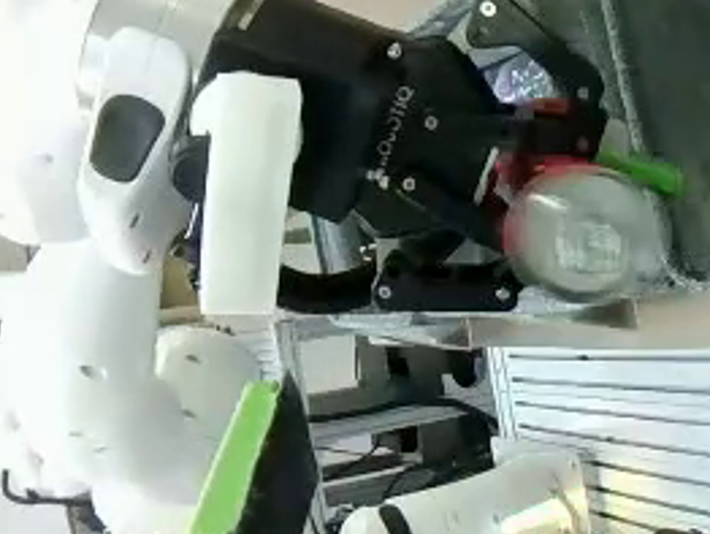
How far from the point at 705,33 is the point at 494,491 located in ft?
2.370

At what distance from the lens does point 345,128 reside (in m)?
0.334

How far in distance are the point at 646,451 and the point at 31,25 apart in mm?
756

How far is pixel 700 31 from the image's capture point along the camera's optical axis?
50.3 cm

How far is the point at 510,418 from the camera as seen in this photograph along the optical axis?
1218mm

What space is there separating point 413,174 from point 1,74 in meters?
0.170

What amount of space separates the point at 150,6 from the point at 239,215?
0.356 ft

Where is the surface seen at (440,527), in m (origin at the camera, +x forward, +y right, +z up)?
(1.092, 0.089, -0.298)

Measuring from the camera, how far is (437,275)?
38.9cm

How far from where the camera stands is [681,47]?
502mm

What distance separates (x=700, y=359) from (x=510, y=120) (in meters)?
0.556

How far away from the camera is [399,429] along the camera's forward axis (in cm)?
266.6

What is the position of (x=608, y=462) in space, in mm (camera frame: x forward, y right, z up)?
(1007, 263, -212)

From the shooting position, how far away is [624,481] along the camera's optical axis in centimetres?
97.6

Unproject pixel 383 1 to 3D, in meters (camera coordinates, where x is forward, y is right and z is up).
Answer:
(1.057, 0.027, 0.292)

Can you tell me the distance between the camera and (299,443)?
14.5cm

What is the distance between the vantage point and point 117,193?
33.3 centimetres

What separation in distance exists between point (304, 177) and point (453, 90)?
63 mm
